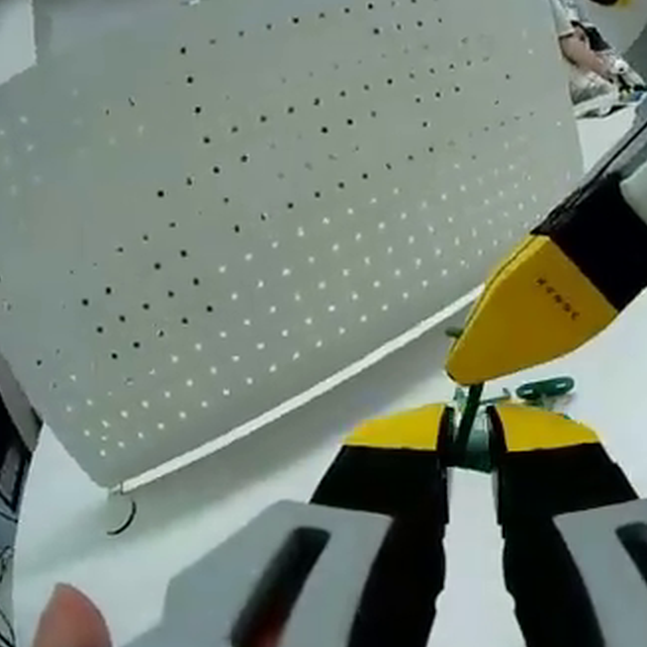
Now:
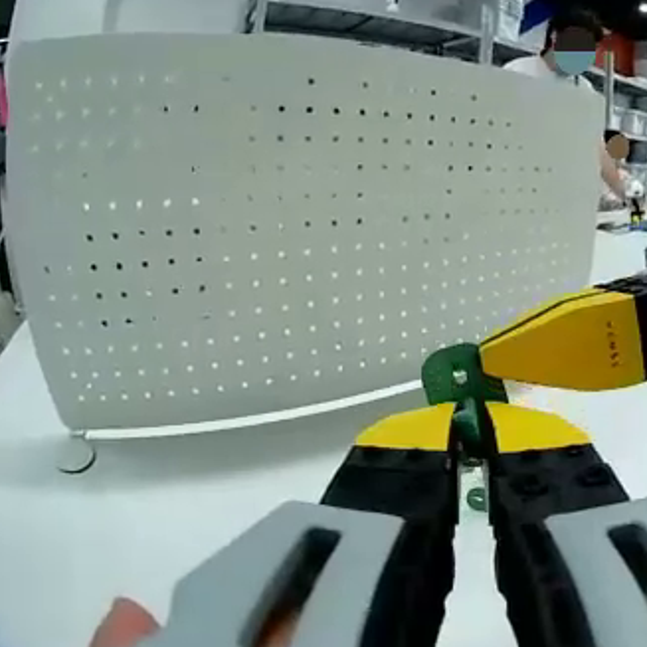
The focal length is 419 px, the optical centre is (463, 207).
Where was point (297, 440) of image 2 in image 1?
[318, 423]
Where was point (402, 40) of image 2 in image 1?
hidden
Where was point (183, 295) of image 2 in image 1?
[153, 311]
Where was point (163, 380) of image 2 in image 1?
[168, 407]
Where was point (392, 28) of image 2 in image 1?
out of view
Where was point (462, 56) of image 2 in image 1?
out of view
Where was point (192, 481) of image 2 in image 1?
[225, 502]
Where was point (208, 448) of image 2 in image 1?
[234, 461]
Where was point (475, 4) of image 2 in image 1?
out of view
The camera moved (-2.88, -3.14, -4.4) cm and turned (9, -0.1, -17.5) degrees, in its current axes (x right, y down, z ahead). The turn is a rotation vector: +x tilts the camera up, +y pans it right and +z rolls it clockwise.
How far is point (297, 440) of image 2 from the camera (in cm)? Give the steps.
In image 1: (318, 423)
Lens distortion: too large to triangulate
Depth ≈ 33.8 cm
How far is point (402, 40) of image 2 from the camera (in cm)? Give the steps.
In image 1: hidden, so can't triangulate
Depth ≈ 290.6 cm
